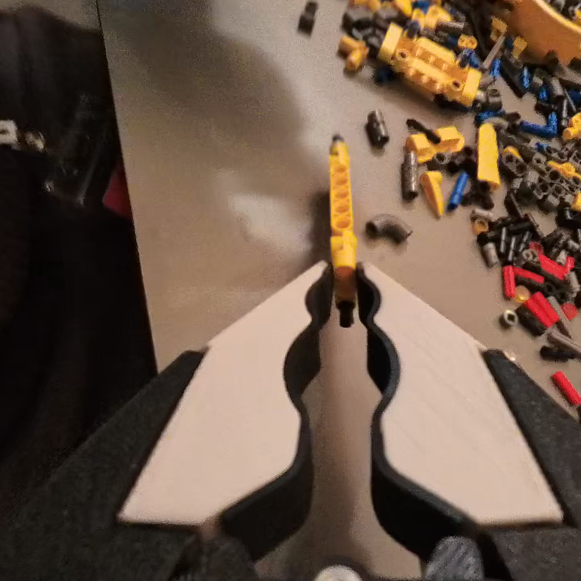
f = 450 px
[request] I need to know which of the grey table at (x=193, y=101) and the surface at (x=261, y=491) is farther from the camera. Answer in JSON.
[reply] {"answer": "grey table at (x=193, y=101)"}
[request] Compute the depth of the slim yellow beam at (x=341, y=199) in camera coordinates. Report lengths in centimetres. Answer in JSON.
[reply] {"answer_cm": 16.7}
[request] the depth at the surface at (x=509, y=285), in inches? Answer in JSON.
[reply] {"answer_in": 7.7}
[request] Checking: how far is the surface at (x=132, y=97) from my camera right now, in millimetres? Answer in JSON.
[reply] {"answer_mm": 203}
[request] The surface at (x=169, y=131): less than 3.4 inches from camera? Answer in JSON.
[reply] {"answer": false}
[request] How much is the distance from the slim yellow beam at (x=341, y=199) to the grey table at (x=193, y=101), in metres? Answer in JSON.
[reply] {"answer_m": 0.089}
